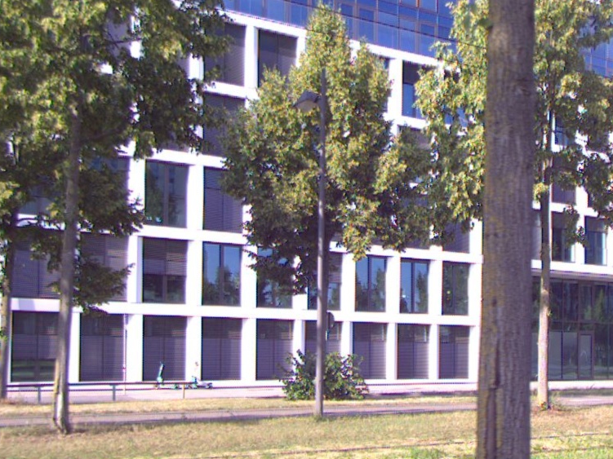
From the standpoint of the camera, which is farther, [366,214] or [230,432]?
[366,214]

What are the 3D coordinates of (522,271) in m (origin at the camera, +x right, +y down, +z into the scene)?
(0.84, 0.15, 3.05)

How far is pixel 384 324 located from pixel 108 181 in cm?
2150

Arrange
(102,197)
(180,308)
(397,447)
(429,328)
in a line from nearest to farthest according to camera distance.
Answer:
(397,447)
(102,197)
(180,308)
(429,328)

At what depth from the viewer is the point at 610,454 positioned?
9.81m

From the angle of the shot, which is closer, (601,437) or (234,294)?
(601,437)

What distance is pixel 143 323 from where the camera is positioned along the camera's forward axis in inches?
1460

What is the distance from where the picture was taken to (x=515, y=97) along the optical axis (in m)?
3.13

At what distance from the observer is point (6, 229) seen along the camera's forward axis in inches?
922

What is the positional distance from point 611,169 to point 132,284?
80.5 ft

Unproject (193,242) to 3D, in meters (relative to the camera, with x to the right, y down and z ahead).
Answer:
(-5.20, 0.66, 38.34)

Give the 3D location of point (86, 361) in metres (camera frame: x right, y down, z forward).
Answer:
(-9.59, 5.63, 35.92)

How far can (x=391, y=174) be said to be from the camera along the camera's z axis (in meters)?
24.3

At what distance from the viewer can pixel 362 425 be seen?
13.3 m

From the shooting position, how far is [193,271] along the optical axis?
38177 millimetres

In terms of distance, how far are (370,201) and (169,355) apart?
1608 cm

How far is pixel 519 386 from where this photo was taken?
9.85ft

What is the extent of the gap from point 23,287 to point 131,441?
25667mm

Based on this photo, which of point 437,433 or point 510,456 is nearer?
point 510,456

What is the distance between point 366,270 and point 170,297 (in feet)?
34.9

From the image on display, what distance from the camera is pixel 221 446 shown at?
1107 centimetres

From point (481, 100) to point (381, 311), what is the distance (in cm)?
3935

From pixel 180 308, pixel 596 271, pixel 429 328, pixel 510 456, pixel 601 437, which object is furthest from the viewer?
pixel 596 271
